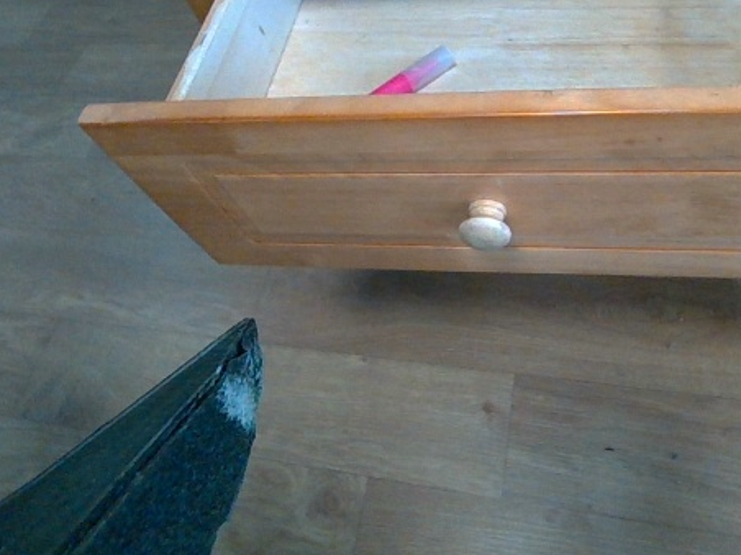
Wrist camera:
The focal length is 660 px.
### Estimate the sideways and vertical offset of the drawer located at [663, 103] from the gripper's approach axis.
right by 0.068 metres, down by 0.026 metres

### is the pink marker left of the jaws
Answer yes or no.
yes

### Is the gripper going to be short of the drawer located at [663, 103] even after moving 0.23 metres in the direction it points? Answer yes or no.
no

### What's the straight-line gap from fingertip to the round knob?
0.202 metres

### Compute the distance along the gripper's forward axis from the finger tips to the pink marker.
0.330 metres

